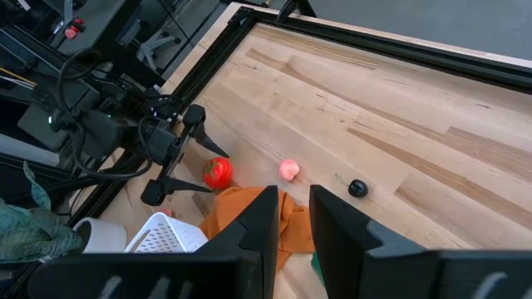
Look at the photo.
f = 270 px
Quick one: the red tomato near column 217, row 169 wider than 0.08 meters?

No

Please state how far the red tomato near column 217, row 169 has to travel left/right, up/down and forward/back, in directions relative to the camera, to get to the small pink fruit near column 288, row 167.

Right 0.121 meters, up 0.006 meters, back 0.049 meters

